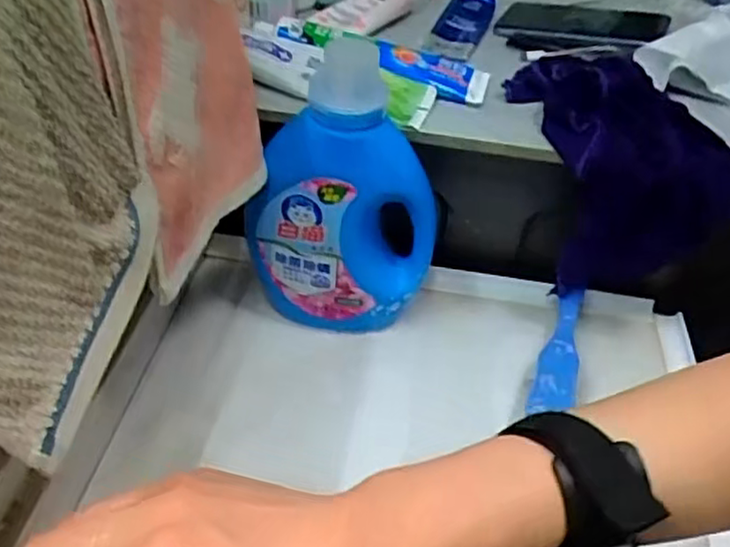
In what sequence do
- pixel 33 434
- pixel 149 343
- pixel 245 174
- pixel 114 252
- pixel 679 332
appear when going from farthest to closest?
pixel 679 332 → pixel 149 343 → pixel 245 174 → pixel 114 252 → pixel 33 434

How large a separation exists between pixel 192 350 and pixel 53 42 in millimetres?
351

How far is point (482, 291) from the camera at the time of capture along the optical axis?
2.182 feet

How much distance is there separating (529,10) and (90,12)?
520 millimetres

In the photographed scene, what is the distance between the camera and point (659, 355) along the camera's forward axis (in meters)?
0.61

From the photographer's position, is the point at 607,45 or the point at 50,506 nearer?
the point at 50,506

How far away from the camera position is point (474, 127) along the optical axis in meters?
0.56

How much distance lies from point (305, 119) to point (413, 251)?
0.514 ft

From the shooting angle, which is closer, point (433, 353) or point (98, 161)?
point (98, 161)

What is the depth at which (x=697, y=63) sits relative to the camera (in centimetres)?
63.9

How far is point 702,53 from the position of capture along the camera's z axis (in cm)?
63.7

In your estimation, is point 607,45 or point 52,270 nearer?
point 52,270

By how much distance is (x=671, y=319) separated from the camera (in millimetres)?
642

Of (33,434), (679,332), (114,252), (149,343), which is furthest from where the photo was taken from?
(679,332)

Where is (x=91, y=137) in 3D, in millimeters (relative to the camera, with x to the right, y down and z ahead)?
(-117, -58, 298)

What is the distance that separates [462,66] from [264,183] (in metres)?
0.22

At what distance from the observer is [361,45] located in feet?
1.66

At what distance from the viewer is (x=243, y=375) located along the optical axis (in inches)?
22.71

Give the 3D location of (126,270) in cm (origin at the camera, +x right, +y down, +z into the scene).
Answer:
(-10.5, -0.1, 30.5)

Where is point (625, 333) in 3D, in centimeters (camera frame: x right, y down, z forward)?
(24.0, 5.6, 63.2)

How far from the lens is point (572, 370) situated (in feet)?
1.84

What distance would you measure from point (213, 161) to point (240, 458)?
10.11 inches

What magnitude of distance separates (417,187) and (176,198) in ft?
0.67
